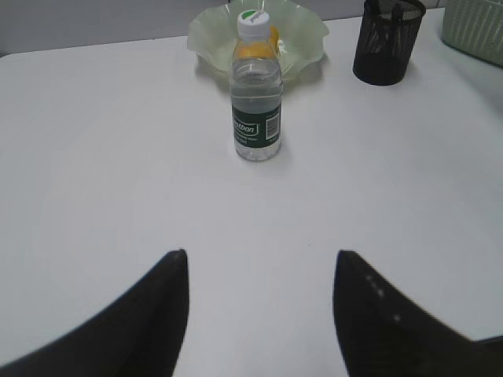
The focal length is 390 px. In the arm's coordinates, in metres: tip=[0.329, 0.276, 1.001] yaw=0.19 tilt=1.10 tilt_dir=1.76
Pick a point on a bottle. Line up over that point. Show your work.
Bottle: at (255, 71)
Where the gripper would land: below the picture
Error right in the picture: about 0.000 m
Error up in the picture: about 0.285 m
Picture right, in the arm's axes = (cos(yaw), sin(yaw)) = (cos(0.19), sin(0.19)) = (0.982, 0.189)
Picture up, in the arm's axes = (-sin(yaw), cos(yaw)) = (-0.189, 0.982)
Move = error right * picture right + error up * picture up = 0.000 * (0.982, 0.189) + 0.285 * (-0.189, 0.982) = (-0.054, 0.280) m
New position = tip + move = (0.329, 0.276) + (-0.054, 0.280) = (0.275, 0.556) m
Distance to move = sqrt((-0.054)^2 + 0.280^2) = 0.285 m
Lined up before the move (within 0.02 m)? 0.285 >= 0.02, so no
